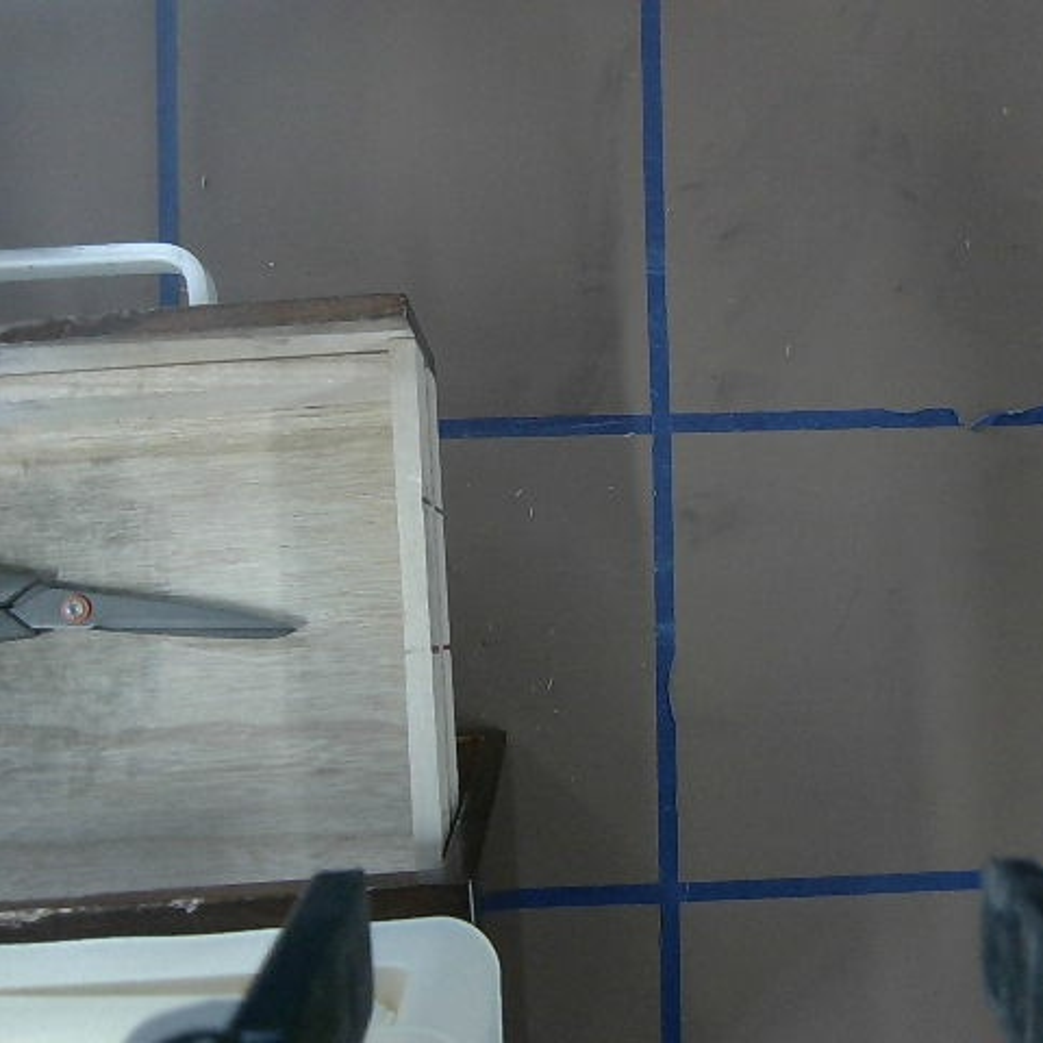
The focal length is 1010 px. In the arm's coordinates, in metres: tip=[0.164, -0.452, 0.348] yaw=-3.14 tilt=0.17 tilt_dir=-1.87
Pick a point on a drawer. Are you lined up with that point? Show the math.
Drawer: at (220, 737)
Spot straight below the gripper: (591, 680)
Error right in the image ≈ -0.144 m
Error up in the image ≈ -0.006 m
Image right, in the arm's axes = (cos(yaw), sin(yaw)) = (cos(-3.14), sin(-3.14)) = (-1.000, -0.002)
Image up, in the arm's axes = (-sin(yaw), cos(yaw)) = (0.002, -1.000)
Move = error right × image right + error up × image up = -0.144 × (-1.000, -0.002) + (-0.006) × (0.002, -1.000) = (0.144, 0.006) m
Goal = tip + move = (0.164, -0.452) + (0.144, 0.006) = (0.308, -0.446) m
Length of the move = √(0.144² + 0.006²) = 0.144 m
Lined up (within 0.02 m)? 0.144 ≥ 0.02, so no
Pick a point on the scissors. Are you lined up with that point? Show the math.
Scissors: at (90, 611)
Spot straight below the gripper: (591, 680)
Error right in the image ≈ -0.190 m
Error up in the image ≈ 0.042 m
Image right, in the arm's axes = (cos(yaw), sin(yaw)) = (cos(-3.14), sin(-3.14)) = (-1.000, -0.002)
Image up, in the arm's axes = (-sin(yaw), cos(yaw)) = (0.002, -1.000)
Move = error right × image right + error up × image up = -0.190 × (-1.000, -0.002) + 0.042 × (0.002, -1.000) = (0.190, -0.042) m
Goal = tip + move = (0.164, -0.452) + (0.190, -0.042) = (0.354, -0.494) m
Length of the move = √(0.190² + (-0.042)²) = 0.195 m
Lined up (within 0.02 m)? 0.195 ≥ 0.02, so no
